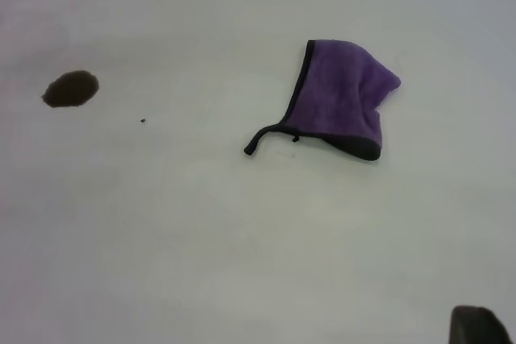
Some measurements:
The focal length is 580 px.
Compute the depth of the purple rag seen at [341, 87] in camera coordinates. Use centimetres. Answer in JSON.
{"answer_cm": 57.6}
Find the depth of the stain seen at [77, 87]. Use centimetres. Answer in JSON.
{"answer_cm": 58.3}
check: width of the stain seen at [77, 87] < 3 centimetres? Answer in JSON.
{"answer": false}
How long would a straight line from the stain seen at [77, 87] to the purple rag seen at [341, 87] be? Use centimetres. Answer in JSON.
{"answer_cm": 26.3}
